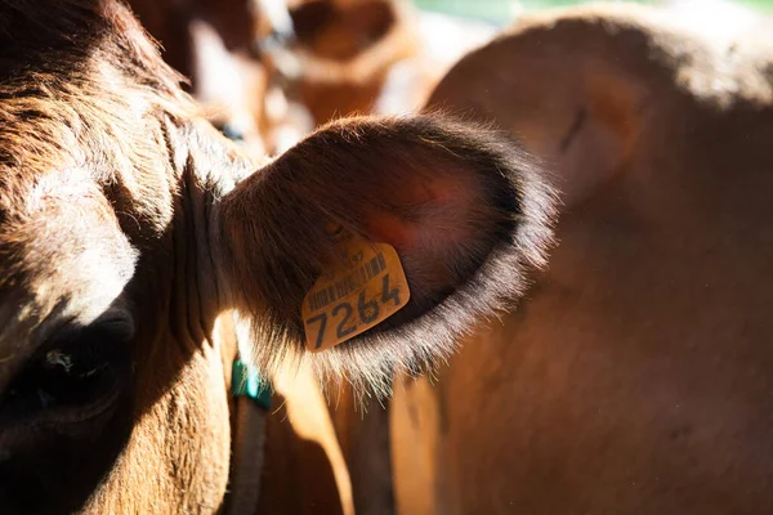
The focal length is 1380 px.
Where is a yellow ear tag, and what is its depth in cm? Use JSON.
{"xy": [354, 292], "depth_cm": 74.2}
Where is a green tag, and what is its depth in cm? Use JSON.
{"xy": [250, 385], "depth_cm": 87.5}
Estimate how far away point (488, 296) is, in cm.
71.7
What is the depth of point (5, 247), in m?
0.663
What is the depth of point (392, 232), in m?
0.740
